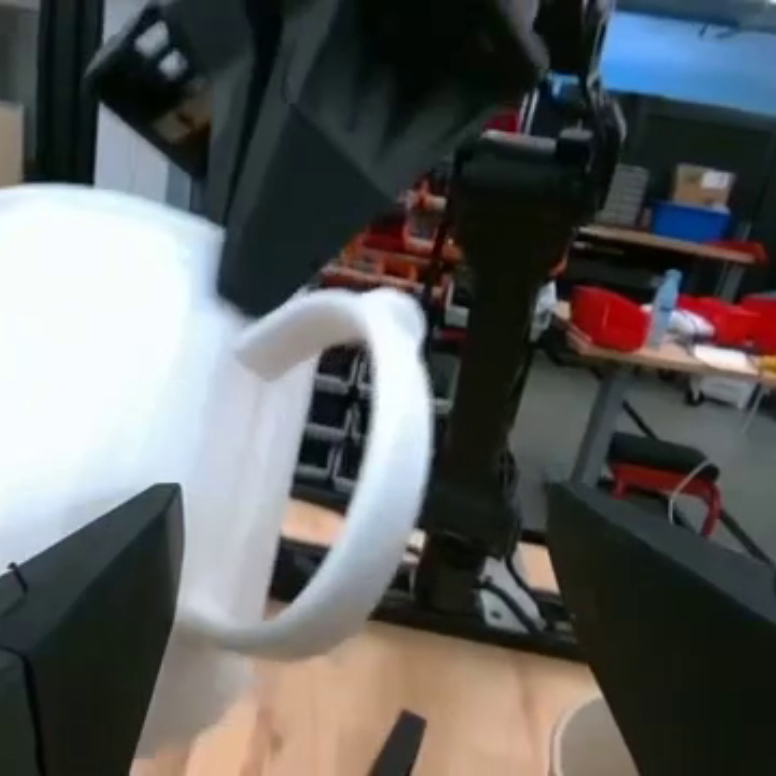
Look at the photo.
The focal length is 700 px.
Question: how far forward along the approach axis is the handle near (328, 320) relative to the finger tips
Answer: 0.5 in.

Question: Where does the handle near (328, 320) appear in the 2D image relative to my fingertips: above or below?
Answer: Above.

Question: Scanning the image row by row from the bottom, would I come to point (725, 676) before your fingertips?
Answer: Yes.

